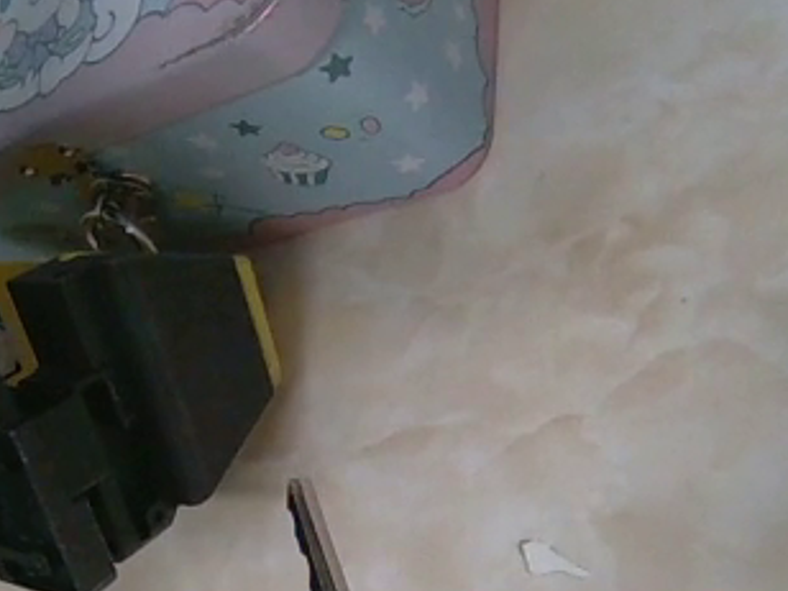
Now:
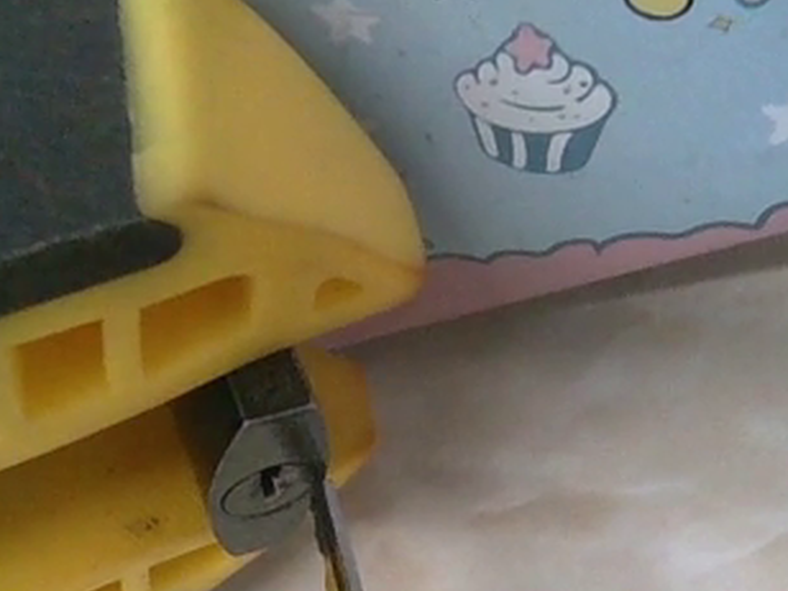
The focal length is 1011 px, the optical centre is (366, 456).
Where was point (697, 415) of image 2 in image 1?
[469, 370]
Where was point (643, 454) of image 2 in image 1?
[444, 398]
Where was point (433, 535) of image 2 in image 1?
[343, 464]
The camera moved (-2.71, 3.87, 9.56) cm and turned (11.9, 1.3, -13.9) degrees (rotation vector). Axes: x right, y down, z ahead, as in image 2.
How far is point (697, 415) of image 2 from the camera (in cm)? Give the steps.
Same point in image 1: (469, 370)
Lens distortion: small
Corrected for the turn = (469, 370) rotated by (-11.9, -1.3, 13.9) degrees = (439, 603)
Disparity in x = 439 − 697 = -258 px
Pixels from centre = 439 − 366 = 73 px
Depth = (focal length × move right − pixels from centre × move ahead) ÷ disparity = (1011 × (-2.71) − 73 × 9.56) ÷ (-258) = (-2739.81 − 697.88) ÷ (-258) = -3437.69 ÷ (-258) = 13.3 cm
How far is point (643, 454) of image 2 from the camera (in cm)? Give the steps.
Same point in image 1: (444, 398)
Lens distortion: small
Corrected for the turn = (444, 398) rotated by (-11.9, -1.3, 13.9) degrees = (408, 625)
Disparity in x = 408 − 643 = -235 px
Pixels from centre = 408 − 366 = 42 px
Depth = (focal length × move right − pixels from centre × move ahead) ÷ disparity = (1011 × (-2.71) − 42 × 9.56) ÷ (-235) = (-2739.81 − 401.52) ÷ (-235) = -3141.33 ÷ (-235) = 13.4 cm
